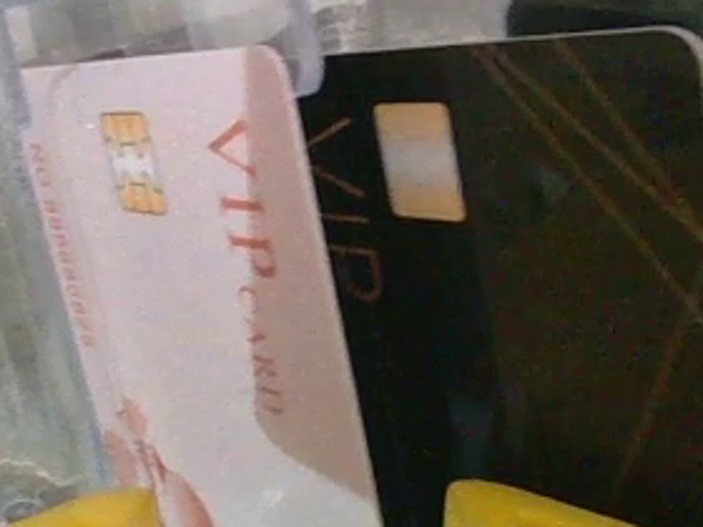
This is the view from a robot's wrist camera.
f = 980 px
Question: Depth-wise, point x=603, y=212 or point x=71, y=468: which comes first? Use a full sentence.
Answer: Comparing point x=603, y=212 and point x=71, y=468, the smaller distance from the camera belongs to point x=603, y=212.

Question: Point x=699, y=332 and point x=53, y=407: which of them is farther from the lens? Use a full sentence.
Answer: For point x=699, y=332 versus point x=53, y=407, the deeper object is point x=53, y=407.

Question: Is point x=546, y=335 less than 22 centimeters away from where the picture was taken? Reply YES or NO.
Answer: YES

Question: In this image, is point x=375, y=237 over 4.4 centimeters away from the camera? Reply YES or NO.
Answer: YES

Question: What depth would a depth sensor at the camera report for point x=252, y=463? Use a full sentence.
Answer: Seen from the camera, point x=252, y=463 lies at a depth of 11.0 centimeters.

